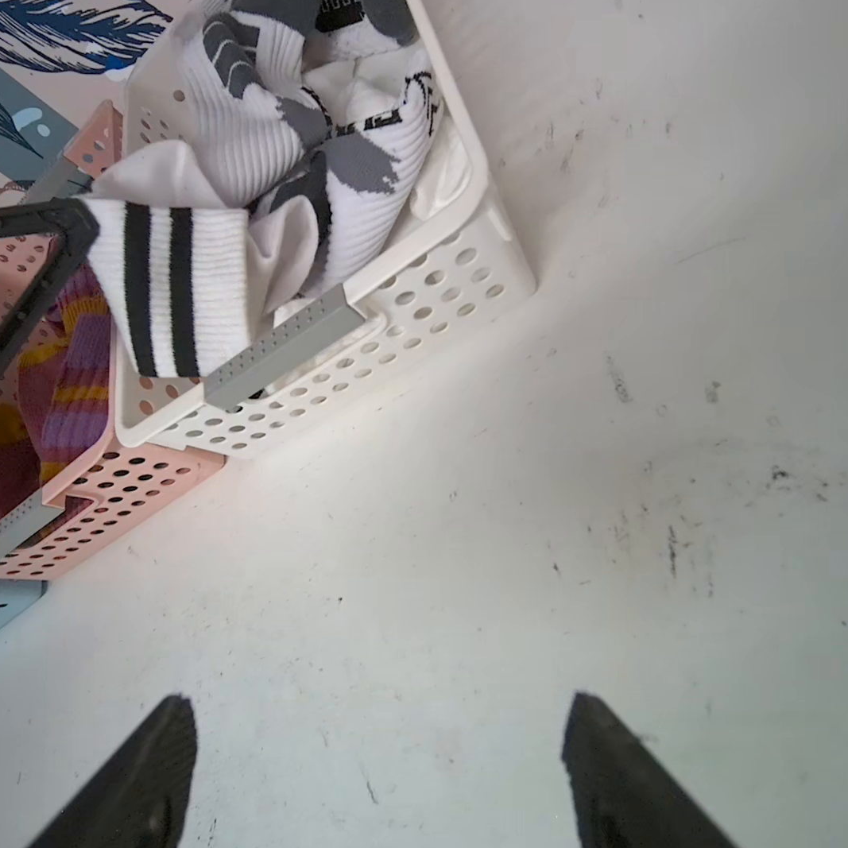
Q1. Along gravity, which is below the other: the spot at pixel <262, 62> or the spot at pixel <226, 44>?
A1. the spot at pixel <262, 62>

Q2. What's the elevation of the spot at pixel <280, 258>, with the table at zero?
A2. about 64 mm

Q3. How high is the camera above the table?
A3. about 221 mm

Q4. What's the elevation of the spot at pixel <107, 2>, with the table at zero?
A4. about 97 mm

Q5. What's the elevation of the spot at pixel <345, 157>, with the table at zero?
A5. about 64 mm

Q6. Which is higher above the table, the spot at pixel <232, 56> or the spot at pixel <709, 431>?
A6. the spot at pixel <232, 56>

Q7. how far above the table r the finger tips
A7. about 132 mm

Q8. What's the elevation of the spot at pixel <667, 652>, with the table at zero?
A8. about 0 mm

